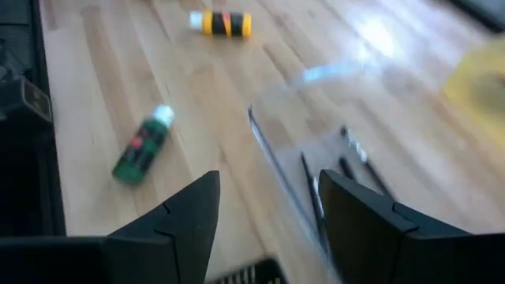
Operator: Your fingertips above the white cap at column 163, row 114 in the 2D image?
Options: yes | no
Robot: no
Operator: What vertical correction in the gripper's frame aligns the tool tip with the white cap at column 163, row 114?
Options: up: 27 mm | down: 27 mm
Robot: down: 27 mm
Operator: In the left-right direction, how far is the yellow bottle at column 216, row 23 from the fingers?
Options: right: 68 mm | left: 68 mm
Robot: left: 68 mm
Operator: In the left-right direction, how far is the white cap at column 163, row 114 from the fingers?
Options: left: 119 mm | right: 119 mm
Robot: left: 119 mm
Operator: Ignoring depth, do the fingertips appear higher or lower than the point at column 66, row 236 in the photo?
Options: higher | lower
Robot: higher
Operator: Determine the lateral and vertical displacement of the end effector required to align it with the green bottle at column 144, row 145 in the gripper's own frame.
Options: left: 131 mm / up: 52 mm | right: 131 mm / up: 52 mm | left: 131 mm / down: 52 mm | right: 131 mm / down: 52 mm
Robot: left: 131 mm / down: 52 mm
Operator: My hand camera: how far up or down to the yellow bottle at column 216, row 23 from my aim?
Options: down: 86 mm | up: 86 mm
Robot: up: 86 mm
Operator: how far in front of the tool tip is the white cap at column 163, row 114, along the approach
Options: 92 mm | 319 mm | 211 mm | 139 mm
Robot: 211 mm
